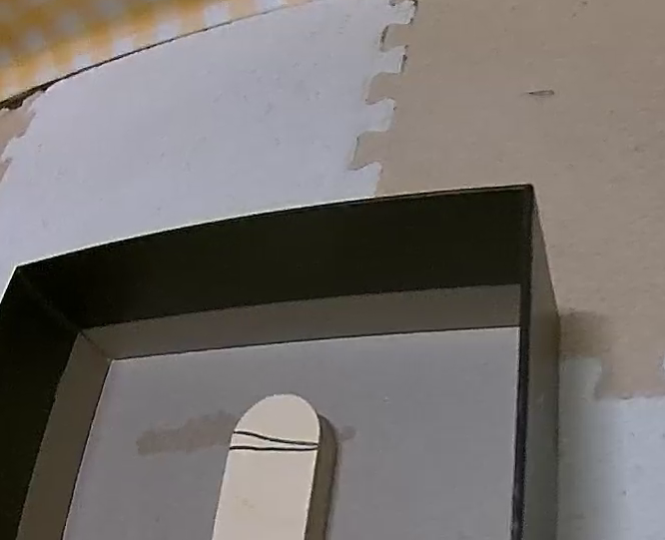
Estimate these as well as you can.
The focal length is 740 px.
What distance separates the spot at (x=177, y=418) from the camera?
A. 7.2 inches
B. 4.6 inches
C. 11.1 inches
C.
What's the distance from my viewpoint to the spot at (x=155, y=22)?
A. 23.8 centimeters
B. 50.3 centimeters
B.
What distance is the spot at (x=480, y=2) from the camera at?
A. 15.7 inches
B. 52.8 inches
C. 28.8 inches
A.
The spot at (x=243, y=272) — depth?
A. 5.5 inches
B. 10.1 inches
B.
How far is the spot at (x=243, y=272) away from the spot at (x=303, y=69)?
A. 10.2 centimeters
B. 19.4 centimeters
B.
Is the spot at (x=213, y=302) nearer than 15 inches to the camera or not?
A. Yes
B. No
A.
